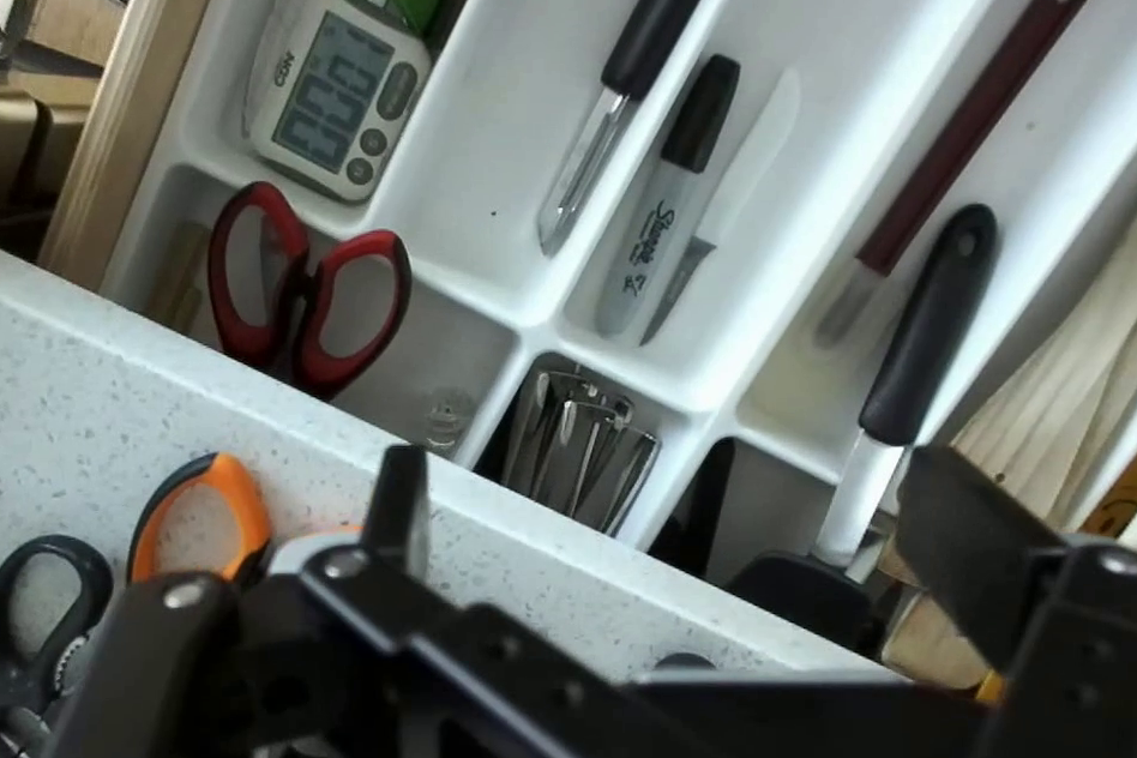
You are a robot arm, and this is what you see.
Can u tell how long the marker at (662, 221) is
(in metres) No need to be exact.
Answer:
roughly 0.14 m
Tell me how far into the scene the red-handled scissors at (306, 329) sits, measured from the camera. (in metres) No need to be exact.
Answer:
roughly 0.40 m
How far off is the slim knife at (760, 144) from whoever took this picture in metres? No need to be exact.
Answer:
roughly 0.42 m
